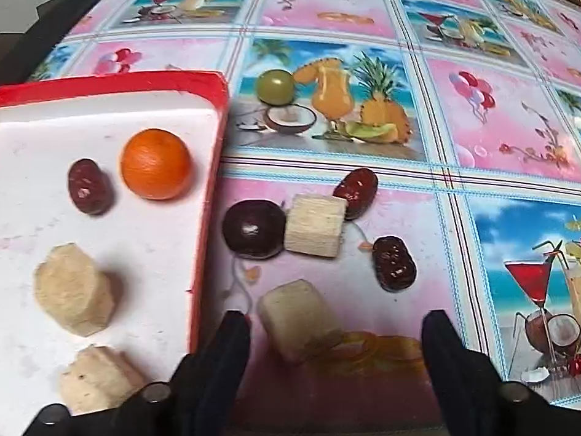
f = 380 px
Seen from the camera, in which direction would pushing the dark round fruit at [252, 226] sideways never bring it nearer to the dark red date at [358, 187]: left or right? Left
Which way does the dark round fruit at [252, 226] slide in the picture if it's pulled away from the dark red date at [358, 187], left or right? Left
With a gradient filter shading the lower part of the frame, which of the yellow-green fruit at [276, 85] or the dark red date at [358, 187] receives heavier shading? The dark red date
